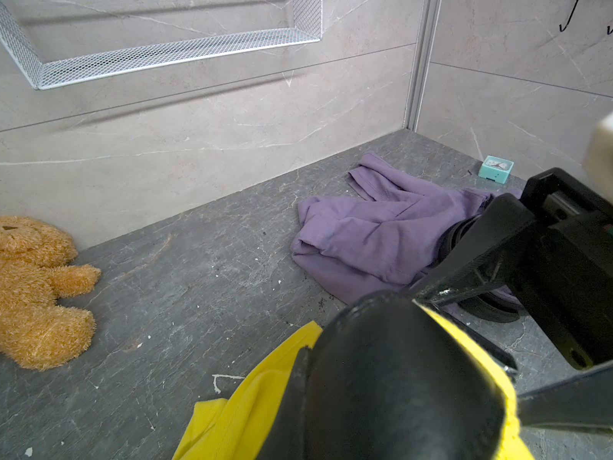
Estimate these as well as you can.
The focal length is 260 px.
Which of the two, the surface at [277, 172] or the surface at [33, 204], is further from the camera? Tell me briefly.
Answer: The surface at [277, 172] sits farther back.
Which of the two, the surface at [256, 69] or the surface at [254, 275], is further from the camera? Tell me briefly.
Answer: The surface at [256, 69] sits farther back.
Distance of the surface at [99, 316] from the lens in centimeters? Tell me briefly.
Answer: I'd say 43.0 centimeters.
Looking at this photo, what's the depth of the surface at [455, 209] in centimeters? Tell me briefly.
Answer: Close to 44.5 centimeters.
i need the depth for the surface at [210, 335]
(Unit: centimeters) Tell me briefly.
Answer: Maybe 39.0 centimeters.
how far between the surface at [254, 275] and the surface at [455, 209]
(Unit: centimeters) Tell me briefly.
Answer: That's roughly 37.3 centimeters.
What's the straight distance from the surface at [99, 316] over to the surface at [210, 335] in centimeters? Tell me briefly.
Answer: 19.3 centimeters
